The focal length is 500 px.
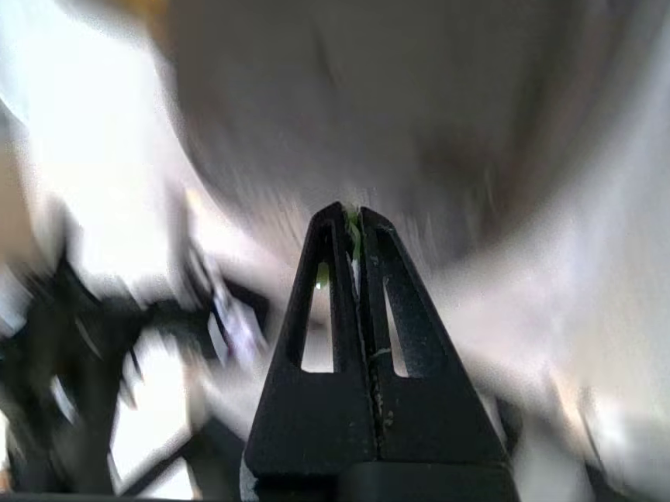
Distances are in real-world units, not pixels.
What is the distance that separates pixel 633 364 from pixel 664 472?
9.1 centimetres

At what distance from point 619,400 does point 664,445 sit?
4.3cm

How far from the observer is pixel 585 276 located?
0.398 metres

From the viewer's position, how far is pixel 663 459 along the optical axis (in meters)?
0.404

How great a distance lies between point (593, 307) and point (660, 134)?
13.5 cm

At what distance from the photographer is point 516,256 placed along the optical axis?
42.0cm

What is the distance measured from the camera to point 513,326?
0.447 m

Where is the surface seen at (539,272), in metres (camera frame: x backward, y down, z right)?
(-0.418, 0.017, 0.166)

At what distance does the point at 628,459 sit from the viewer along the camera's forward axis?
41.7cm

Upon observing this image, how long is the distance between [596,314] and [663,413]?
0.087 metres

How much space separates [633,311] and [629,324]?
0.039 feet

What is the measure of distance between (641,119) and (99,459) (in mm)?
675

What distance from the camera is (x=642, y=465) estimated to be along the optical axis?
41.2 cm

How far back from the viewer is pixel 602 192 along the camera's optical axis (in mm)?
371

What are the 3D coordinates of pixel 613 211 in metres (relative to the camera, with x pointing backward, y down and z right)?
(-0.372, -0.029, 0.200)

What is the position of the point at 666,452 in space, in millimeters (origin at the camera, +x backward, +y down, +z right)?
(-402, 155, 255)

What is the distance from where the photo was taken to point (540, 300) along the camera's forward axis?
1.393ft

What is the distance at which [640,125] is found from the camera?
0.346 metres
